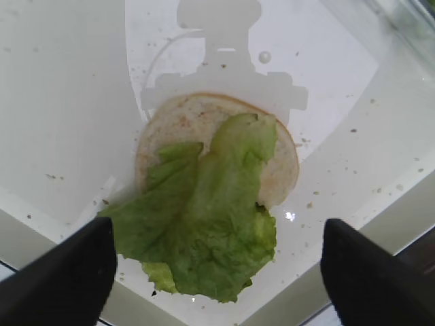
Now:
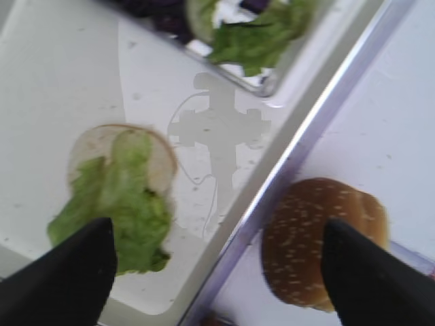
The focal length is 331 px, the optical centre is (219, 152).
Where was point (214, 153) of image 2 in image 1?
[353, 165]
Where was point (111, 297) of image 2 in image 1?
[160, 310]
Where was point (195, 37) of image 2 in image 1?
out of view
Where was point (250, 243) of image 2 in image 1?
hidden
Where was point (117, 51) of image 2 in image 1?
out of view
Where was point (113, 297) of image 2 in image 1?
[161, 311]
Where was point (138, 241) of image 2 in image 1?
[228, 268]
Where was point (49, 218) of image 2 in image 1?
[99, 202]
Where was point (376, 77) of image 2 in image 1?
out of view
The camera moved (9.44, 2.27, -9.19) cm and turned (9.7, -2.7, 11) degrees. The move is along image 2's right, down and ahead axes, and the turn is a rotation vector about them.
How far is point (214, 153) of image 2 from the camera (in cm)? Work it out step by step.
In image 1: (353, 165)
Lens distortion: small
Corrected for the turn = (353, 165) rotated by (-9.7, 2.7, -11) degrees = (379, 194)
Parallax in x = 379 - 214 = 165 px
Pixels from centre = 379 - 219 = 160 px
Depth = (focal length * move right - pixels from centre * move ahead) / parallax = (331 * 9.44 - 160 * (-9.19)) / 165 = (3124.64 - (-1470.4)) / 165 = 4595.04 / 165 = 27.8 cm
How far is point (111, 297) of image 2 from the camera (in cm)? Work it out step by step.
In image 1: (160, 310)
Lens distortion: small
Corrected for the turn = (160, 310) rotated by (-9.7, 2.7, -11) degrees = (211, 392)
Parallax in x = 211 - 111 = 100 px
Pixels from centre = 211 - 219 = -8 px
Depth = (focal length * move right - pixels from centre * move ahead) / parallax = (331 * 9.44 - (-8) * (-9.19)) / 100 = (3124.64 - 73.52) / 100 = 3051.12 / 100 = 30.5 cm
